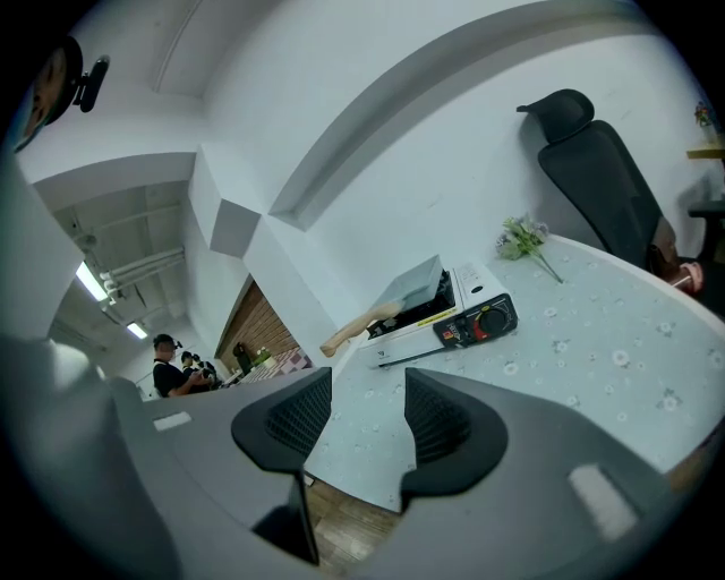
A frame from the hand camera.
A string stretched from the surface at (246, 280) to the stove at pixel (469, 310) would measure 136.6 centimeters.
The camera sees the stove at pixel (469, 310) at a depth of 24.5 centimeters.
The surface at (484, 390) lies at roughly 6.4 centimeters from the camera.
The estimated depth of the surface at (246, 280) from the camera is 112.9 centimeters.
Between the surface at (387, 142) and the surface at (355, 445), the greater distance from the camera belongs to the surface at (387, 142).
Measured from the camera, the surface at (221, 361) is 346.6 centimeters away.
